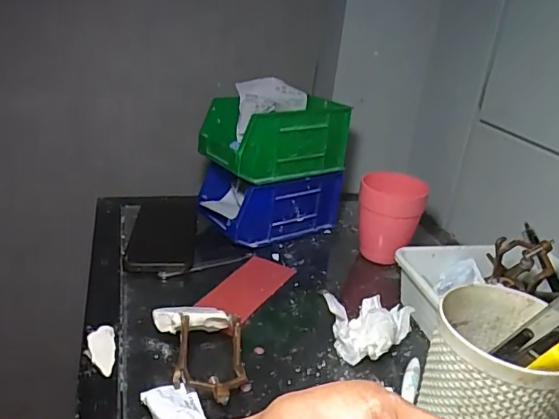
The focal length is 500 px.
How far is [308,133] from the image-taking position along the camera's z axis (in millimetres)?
597

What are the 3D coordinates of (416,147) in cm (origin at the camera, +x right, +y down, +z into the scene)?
(23.8, -10.8, 88.1)

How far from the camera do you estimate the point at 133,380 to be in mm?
418

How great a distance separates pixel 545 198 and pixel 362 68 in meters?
0.32

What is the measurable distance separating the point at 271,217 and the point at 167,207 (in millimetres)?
187

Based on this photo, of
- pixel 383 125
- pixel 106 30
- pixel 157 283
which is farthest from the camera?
pixel 383 125

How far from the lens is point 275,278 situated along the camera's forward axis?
1.861ft

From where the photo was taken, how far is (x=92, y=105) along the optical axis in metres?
0.67

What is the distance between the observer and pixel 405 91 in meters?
0.81

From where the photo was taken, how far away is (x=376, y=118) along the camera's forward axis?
816 millimetres

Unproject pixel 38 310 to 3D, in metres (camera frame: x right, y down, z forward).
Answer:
(-0.437, 0.184, 0.899)

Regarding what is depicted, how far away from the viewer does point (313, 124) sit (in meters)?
0.60

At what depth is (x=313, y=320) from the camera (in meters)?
0.51

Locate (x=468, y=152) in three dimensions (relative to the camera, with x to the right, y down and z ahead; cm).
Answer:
(26.3, -8.0, 70.3)

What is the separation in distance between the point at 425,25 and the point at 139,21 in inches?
16.85

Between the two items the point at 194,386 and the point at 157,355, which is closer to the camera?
the point at 194,386

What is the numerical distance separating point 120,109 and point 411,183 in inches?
15.40

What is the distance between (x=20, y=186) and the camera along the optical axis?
0.79 metres

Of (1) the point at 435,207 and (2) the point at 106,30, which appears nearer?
(2) the point at 106,30

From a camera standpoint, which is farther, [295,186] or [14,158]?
[14,158]

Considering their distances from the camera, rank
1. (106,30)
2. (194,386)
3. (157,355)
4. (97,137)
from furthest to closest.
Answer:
1. (97,137)
2. (106,30)
3. (157,355)
4. (194,386)

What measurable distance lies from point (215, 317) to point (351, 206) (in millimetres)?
391

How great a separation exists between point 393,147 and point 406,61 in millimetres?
159
